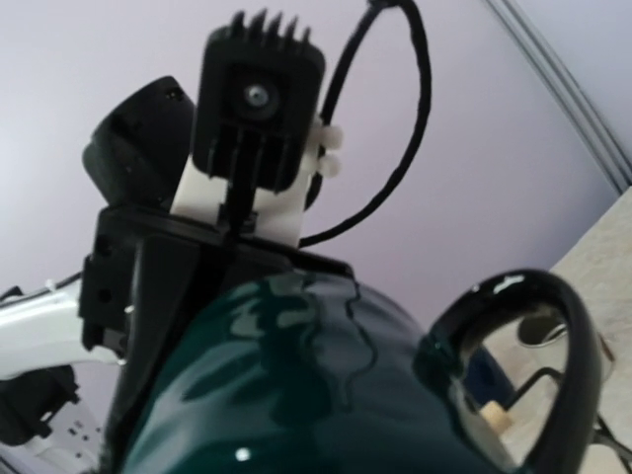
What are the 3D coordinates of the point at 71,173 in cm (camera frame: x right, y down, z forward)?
(-32.0, -8.5, 63.2)

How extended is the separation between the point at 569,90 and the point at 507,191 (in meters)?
0.184

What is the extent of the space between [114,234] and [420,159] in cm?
58.6

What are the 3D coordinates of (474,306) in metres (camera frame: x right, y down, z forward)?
(0.042, 0.018, 0.127)

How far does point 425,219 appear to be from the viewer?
2.351 feet

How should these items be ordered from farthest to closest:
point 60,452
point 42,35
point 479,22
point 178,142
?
point 479,22 → point 42,35 → point 60,452 → point 178,142

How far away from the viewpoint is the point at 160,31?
626 mm

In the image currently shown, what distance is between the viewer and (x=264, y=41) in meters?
0.135

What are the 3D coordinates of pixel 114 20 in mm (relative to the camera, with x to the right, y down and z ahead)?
(-262, -289, 615)

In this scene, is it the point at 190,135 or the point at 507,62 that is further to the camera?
the point at 507,62

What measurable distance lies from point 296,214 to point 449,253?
0.573 m

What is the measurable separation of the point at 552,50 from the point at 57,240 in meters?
0.762

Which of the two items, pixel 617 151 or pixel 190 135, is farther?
pixel 617 151

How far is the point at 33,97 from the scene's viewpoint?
2.004 feet

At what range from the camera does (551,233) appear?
74.9 centimetres

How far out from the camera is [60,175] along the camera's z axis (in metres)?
0.630

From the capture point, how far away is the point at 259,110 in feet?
0.489

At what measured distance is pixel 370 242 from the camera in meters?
0.710

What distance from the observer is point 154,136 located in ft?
0.785

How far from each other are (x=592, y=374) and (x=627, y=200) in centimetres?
72.7

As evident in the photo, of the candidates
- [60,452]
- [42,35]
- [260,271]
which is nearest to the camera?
[260,271]

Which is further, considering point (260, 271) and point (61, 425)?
point (61, 425)

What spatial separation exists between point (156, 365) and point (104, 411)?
63.2 cm
